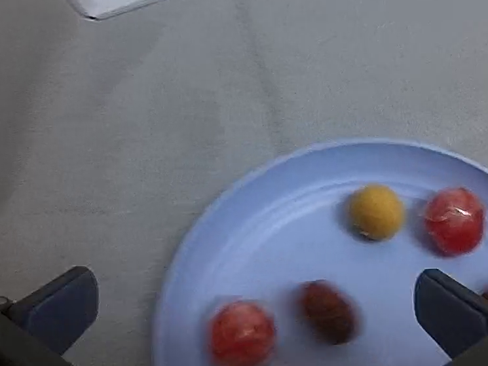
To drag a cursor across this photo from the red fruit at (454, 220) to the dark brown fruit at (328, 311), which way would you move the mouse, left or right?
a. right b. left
b. left
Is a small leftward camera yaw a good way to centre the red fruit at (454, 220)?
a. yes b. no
b. no
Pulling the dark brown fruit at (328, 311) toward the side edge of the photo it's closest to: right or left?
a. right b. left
a. right
